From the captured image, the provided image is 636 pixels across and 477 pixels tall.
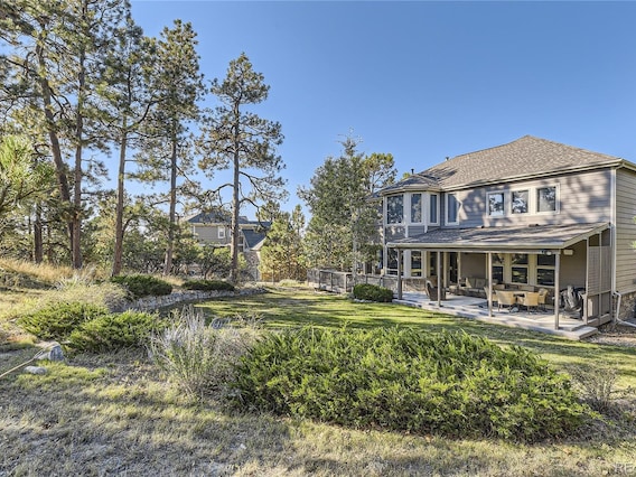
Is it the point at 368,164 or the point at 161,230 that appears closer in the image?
the point at 161,230

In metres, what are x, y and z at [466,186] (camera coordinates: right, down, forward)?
(7.14, -2.49, 15.39)

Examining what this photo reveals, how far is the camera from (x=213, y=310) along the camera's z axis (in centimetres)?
1249

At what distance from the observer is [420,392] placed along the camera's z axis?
371cm

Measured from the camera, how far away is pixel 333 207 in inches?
673

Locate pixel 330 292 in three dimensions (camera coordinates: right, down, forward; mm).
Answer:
(753, 3045, 18218)

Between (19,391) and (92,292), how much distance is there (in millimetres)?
5477

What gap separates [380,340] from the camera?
4.91 m

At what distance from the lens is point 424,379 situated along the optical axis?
3.68 m

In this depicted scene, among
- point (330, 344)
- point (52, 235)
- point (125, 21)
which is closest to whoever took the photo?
point (330, 344)

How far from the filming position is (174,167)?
1827cm

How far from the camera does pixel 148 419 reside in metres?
3.81

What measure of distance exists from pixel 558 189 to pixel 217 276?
76.0 feet

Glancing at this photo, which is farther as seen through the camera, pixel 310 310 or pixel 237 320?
pixel 310 310

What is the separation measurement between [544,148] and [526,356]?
551 inches

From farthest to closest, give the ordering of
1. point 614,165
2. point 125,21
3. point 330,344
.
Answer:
point 125,21
point 614,165
point 330,344

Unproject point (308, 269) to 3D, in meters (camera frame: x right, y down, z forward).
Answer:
(-0.57, 1.97, 20.81)

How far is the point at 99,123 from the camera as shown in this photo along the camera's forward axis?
14950 mm

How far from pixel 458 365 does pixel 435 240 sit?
423 inches

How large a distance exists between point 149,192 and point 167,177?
4.06 ft

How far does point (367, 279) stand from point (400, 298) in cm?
263

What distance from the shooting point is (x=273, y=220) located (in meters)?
22.2

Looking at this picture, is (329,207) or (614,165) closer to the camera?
(614,165)
